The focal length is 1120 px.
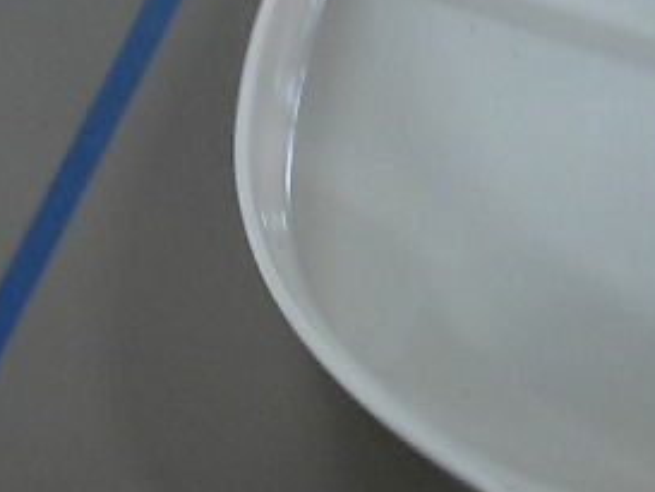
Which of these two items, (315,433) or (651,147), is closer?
(315,433)

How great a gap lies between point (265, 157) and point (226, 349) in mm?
53

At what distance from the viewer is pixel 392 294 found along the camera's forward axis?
1.010 feet

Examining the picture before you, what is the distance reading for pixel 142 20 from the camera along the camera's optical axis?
1.069 ft

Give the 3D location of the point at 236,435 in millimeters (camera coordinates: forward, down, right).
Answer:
(298, 50, -24)

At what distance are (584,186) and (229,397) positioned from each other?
0.11 metres

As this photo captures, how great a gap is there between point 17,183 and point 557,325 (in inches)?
6.07

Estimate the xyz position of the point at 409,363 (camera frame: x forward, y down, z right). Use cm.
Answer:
(30.3, 3.1, 2.1)

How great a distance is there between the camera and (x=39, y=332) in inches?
11.89

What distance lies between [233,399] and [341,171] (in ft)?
0.23

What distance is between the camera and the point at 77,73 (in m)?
0.32

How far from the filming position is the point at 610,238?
0.32 meters

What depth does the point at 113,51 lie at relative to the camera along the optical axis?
323mm

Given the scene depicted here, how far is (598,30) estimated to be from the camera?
33.0 centimetres

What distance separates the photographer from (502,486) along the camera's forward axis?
0.829ft

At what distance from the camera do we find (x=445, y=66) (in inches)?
12.81

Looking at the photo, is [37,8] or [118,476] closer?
[118,476]

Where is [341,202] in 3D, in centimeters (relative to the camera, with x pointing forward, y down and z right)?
(31.3, -1.2, 0.4)

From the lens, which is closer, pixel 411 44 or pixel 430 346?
pixel 430 346
